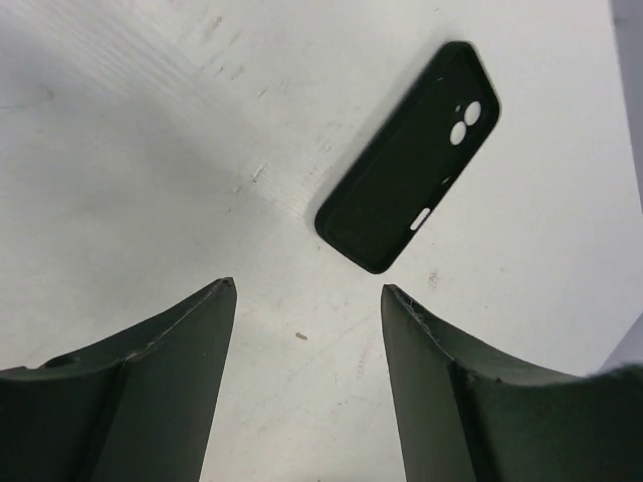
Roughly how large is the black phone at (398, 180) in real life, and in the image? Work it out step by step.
True span: about 15.3 cm
Edges: (343, 253), (483, 68)
Span in the image = sqrt((483 - 343)^2 + (253 - 68)^2) = 232 px
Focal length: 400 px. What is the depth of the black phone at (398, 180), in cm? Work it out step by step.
Distance = focal length * true span / span in the image = 400 * 15.3 / 232 = 26.4 cm
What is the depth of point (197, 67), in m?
0.178
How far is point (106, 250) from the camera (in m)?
0.190
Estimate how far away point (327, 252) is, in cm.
26.3
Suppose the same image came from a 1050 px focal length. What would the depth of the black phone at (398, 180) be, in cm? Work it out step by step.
Distance = focal length * true span / span in the image = 1050 * 15.3 / 232 = 69.2 cm
